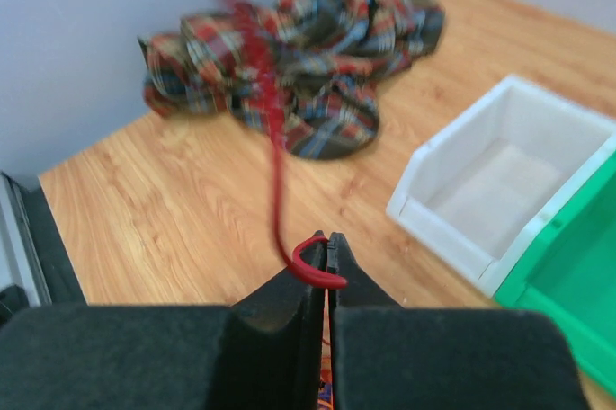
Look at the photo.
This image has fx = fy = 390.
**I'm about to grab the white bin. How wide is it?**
It measures about 119 mm.

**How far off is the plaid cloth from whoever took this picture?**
497 mm from the camera.

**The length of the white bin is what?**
186 mm or so.

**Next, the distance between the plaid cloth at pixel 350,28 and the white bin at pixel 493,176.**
It comes to 262 mm.

